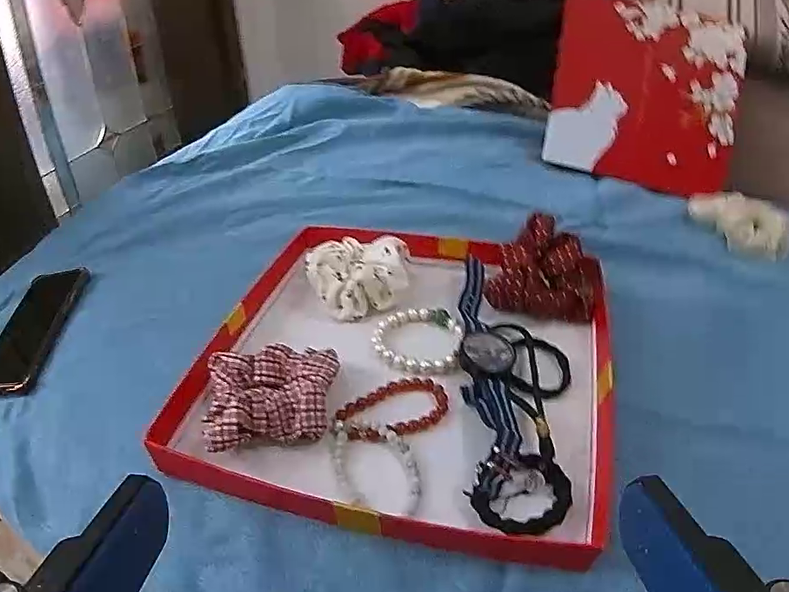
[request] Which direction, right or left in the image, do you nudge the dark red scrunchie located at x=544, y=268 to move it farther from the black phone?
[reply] right
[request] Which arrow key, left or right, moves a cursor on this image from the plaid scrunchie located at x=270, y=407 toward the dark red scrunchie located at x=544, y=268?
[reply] right
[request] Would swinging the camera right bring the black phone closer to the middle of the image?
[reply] no
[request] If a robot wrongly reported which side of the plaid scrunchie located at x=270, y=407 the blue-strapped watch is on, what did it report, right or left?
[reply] left
